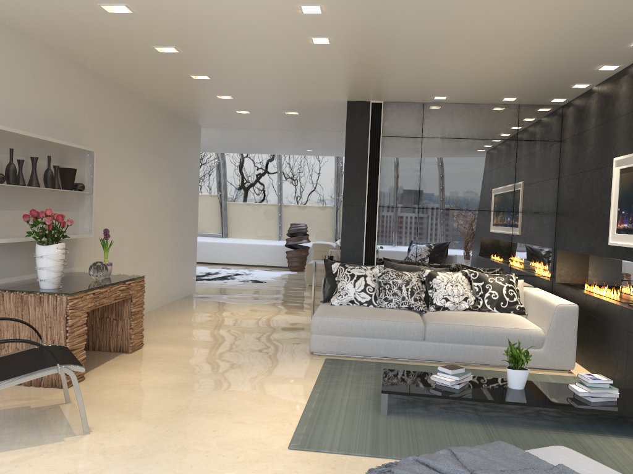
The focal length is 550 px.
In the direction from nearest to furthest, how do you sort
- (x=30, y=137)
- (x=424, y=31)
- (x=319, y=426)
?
(x=319, y=426), (x=424, y=31), (x=30, y=137)

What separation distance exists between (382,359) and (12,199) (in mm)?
3668

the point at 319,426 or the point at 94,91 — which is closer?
the point at 319,426

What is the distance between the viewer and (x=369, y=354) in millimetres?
5558

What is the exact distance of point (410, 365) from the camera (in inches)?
212

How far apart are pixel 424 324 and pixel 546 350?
3.89 feet

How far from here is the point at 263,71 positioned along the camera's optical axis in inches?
223

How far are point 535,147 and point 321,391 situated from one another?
4159 mm

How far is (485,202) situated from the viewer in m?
6.74

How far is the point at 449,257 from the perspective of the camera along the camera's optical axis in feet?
22.3

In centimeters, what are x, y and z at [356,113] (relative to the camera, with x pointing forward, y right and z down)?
(687, 50, -155)

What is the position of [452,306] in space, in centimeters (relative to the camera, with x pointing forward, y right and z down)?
(600, 149, 76)

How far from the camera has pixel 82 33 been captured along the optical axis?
464cm

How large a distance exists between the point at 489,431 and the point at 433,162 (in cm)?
380

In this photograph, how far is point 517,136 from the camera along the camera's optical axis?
21.9ft

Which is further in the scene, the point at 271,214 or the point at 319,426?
the point at 271,214

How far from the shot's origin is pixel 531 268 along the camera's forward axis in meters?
6.71

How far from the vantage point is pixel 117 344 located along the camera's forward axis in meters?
5.41

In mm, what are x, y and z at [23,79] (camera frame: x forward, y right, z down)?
(4758, -2546, -1365)

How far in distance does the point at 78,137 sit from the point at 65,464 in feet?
12.0

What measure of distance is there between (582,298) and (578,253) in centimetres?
100

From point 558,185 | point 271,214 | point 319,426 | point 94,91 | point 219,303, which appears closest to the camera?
point 319,426

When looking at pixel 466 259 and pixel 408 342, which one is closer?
pixel 408 342
